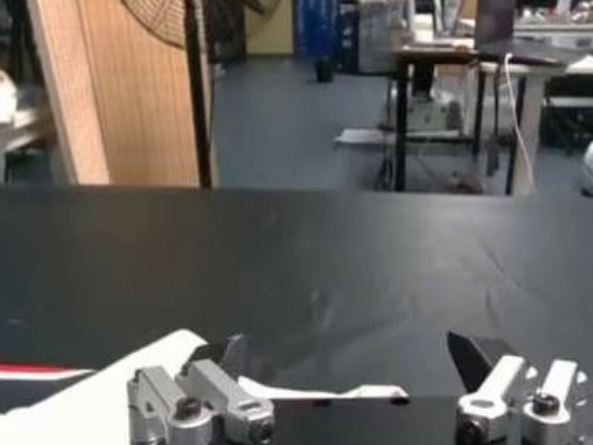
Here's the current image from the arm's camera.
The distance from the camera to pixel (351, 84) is 217.0 inches.
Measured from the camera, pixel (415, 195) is 23.7 inches away.
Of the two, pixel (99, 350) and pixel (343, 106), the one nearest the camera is pixel (99, 350).
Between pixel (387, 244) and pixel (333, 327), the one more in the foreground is pixel (333, 327).
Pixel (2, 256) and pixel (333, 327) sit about 12.7 inches from each other.
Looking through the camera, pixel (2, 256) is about 20.0 inches away.
